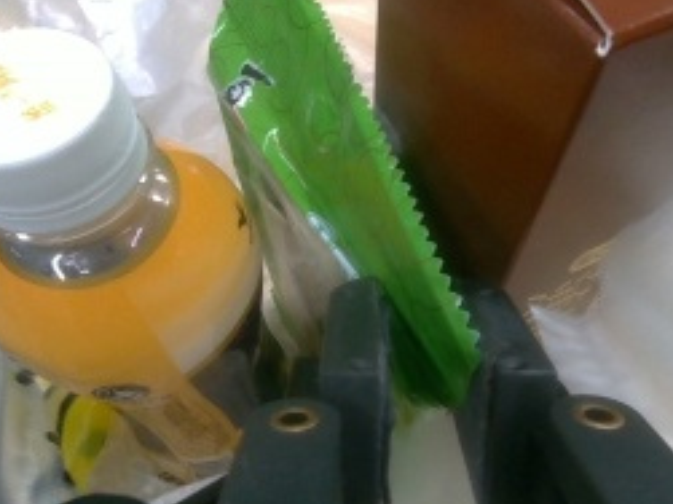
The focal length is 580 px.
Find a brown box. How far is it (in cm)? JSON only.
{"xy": [585, 81], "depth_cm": 7.9}
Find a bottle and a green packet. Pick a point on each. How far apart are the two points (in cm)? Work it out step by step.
Bottle: pixel (113, 253), depth ≈ 10.3 cm
Green packet: pixel (336, 215), depth ≈ 10.1 cm
Gap in the image plane ≈ 4.0 cm
Depth gap = 10.3 - 10.1 = 0.2 cm
Straight-line distance = sqrt(gap in the image plane^2 + depth gap^2) = sqrt(4.0^2 + 0.2^2) = 4.0 cm
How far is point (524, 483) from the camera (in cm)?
7.9
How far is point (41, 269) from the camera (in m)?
0.103
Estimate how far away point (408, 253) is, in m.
0.087
